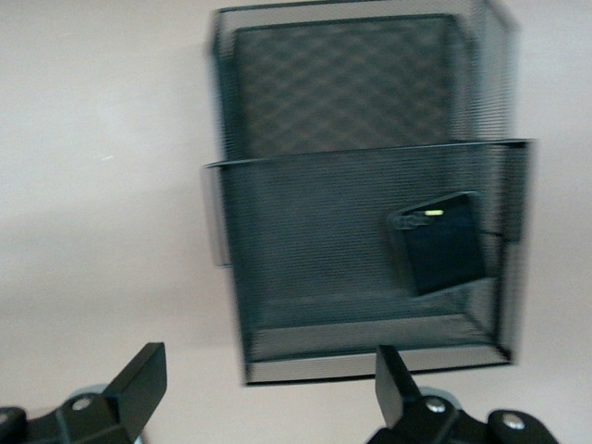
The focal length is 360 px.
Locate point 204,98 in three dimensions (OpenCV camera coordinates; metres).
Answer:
(-0.106, -0.142, 0.405)

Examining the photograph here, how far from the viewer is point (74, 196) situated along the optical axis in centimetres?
42.8

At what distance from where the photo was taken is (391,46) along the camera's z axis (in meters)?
0.392

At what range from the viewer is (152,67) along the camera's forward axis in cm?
39.7

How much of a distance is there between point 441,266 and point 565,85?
28.6 centimetres

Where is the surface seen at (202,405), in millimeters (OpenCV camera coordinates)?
(-135, 255, 496)

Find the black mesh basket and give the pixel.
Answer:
(361, 93)

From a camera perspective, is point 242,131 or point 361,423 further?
point 361,423

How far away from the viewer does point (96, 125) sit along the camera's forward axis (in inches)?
16.15

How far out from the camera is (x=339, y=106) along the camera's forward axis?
0.407 metres

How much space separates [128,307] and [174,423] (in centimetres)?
18.4

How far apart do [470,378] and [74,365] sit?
543mm

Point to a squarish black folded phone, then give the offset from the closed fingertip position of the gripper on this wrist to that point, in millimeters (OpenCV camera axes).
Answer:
[439,243], offset (131, -43, 139)

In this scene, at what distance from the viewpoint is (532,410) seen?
1.662ft

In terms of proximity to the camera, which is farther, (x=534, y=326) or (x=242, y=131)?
(x=534, y=326)

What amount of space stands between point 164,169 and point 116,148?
60mm

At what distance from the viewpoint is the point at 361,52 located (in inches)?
15.47

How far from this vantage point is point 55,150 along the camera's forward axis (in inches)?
16.38

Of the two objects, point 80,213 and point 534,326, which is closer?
point 80,213
